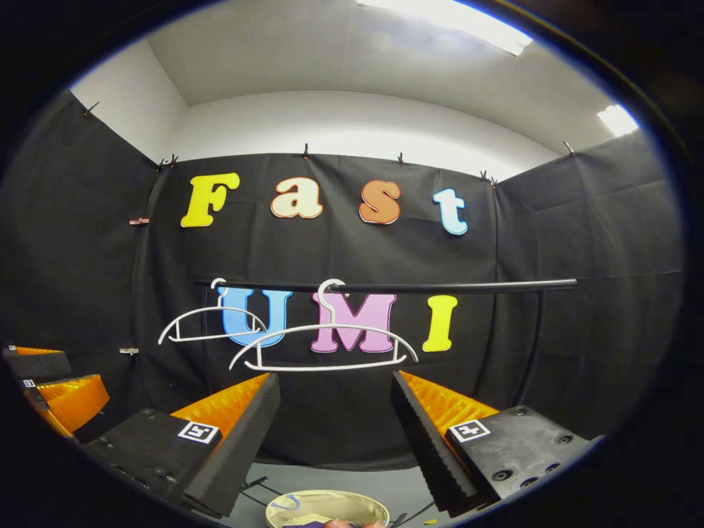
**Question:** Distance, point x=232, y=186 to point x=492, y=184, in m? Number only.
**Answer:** 1.492

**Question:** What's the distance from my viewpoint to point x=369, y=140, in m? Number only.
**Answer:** 1.231

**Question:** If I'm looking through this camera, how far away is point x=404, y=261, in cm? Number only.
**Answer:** 101.6

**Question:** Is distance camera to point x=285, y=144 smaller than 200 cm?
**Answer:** yes

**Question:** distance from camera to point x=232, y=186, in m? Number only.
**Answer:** 0.931

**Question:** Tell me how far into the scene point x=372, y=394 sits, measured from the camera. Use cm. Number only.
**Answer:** 90.1

